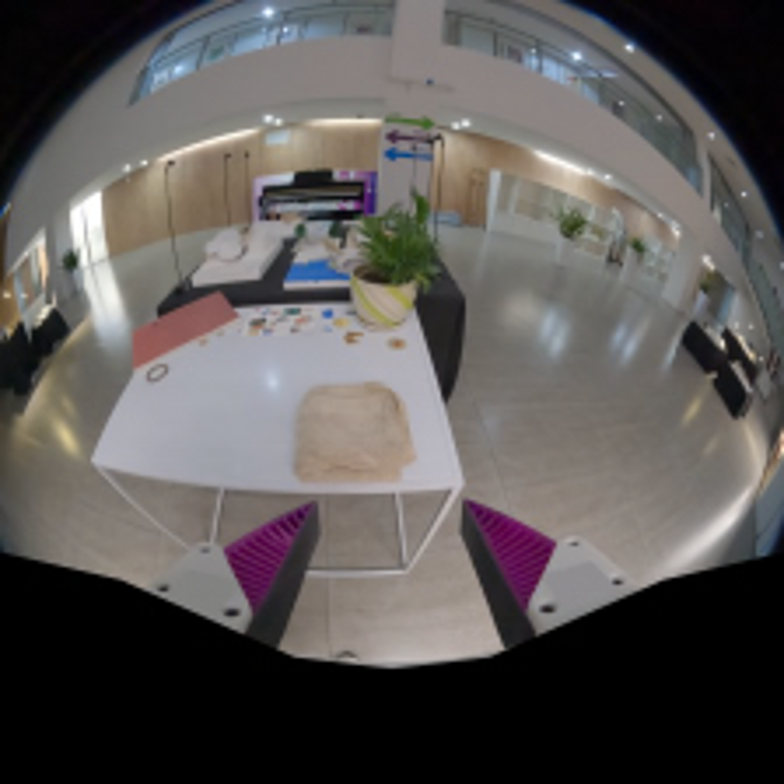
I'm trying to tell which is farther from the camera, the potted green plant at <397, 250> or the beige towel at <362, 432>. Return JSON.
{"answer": "potted green plant"}

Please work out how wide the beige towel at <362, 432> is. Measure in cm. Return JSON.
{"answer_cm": 19.7}

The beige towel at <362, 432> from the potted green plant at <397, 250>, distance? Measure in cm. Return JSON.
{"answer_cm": 42.8}

